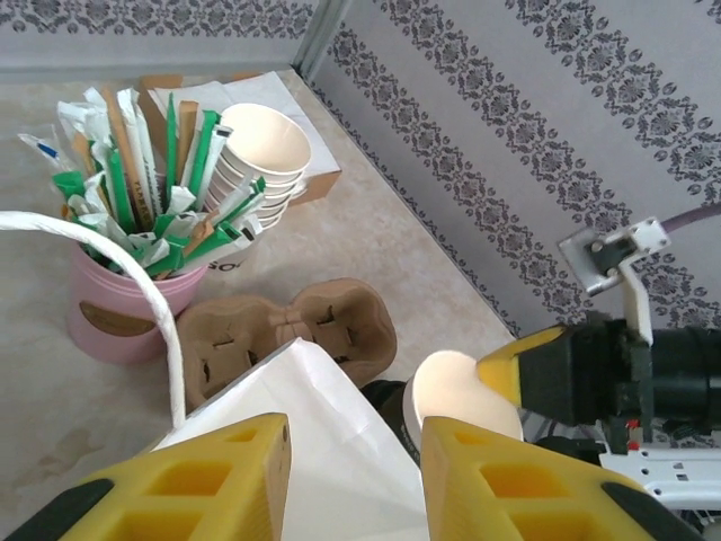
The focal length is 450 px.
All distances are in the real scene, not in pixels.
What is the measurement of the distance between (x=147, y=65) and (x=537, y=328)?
76.7 cm

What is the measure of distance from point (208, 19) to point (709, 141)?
71.3 cm

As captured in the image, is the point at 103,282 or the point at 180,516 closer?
the point at 180,516

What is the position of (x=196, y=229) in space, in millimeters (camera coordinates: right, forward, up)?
(-95, 269, 27)

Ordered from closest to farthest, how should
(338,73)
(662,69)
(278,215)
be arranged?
(278,215) → (662,69) → (338,73)

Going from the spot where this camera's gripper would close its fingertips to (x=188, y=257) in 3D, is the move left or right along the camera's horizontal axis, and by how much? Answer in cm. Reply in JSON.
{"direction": "left", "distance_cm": 11.4}

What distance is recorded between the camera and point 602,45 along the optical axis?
0.571 meters

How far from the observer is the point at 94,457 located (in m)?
0.369

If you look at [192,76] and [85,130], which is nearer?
[85,130]

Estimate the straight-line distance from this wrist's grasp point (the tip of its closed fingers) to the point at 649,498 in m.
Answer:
0.052

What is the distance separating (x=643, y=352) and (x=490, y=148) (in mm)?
535

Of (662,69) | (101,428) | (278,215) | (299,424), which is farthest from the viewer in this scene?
(662,69)

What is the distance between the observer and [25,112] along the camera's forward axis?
512 mm

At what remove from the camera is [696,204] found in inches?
22.12

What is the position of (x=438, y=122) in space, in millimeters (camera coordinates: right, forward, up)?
(148, 761, 262)

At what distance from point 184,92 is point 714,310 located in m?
0.773

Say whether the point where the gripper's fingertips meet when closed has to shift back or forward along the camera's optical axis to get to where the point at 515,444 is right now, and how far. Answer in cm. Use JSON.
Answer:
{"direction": "back", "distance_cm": 1.8}

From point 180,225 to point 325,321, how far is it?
0.770ft

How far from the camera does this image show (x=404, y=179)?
0.845 meters

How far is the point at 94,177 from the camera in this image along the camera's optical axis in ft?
0.826

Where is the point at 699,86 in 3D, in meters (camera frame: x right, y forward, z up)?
(0.412, 0.522, 0.224)

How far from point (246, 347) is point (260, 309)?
0.045 metres

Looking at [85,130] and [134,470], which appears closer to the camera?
[134,470]

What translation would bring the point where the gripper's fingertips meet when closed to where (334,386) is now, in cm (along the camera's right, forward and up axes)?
(-1.0, 12.4, -2.1)

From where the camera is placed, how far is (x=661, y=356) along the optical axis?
261 millimetres

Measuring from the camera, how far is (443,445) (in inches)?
2.96

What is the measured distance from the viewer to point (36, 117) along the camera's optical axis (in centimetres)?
51.5
